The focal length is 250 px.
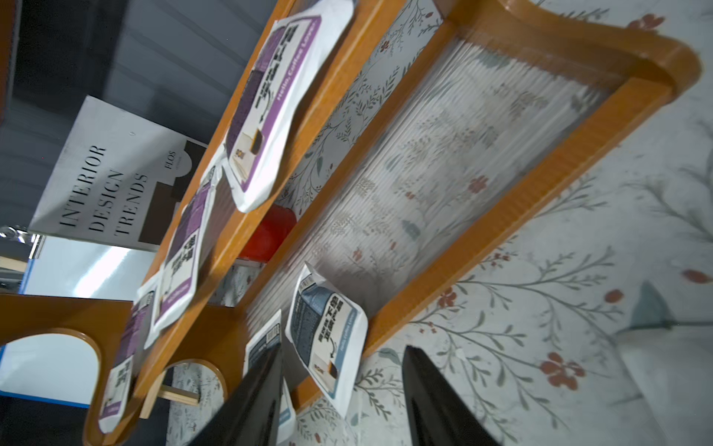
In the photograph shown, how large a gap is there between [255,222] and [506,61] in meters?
0.250

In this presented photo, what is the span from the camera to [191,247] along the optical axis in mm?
167

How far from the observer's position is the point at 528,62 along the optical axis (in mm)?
210

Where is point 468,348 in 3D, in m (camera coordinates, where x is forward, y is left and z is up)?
(0.186, -0.092, -0.090)

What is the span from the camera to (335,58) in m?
0.110

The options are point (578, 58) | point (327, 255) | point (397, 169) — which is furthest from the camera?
point (327, 255)

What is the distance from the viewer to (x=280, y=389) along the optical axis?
0.257ft

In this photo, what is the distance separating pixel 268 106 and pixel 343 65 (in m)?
0.045

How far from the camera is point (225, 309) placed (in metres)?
0.400

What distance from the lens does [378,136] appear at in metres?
0.298

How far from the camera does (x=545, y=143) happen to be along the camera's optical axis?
0.186 meters

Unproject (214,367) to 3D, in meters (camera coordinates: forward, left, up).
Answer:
(0.338, 0.177, -0.188)

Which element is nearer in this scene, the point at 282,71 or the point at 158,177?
the point at 282,71

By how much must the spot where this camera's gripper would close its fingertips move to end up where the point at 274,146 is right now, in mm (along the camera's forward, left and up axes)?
(22, 34, 82)

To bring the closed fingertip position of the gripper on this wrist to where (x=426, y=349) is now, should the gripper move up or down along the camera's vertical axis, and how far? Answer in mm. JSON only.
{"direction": "down", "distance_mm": 51}

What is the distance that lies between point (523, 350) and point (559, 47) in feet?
0.637

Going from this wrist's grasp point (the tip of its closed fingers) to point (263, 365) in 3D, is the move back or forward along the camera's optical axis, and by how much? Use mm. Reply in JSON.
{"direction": "back", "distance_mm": 17}

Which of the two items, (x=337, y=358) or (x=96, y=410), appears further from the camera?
(x=96, y=410)

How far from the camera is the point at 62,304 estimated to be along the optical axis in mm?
281

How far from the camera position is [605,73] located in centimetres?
16.1

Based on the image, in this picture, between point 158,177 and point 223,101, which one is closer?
point 158,177

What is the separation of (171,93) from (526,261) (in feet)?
1.792

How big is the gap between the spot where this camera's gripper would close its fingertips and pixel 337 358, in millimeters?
141

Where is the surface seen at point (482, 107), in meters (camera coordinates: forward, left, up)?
(0.228, -0.126, 0.095)

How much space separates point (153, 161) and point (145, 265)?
0.528ft

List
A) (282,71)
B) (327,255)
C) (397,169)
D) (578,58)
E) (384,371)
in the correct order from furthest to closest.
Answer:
(327,255) > (397,169) > (384,371) > (578,58) > (282,71)

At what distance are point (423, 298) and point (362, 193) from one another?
0.491 feet
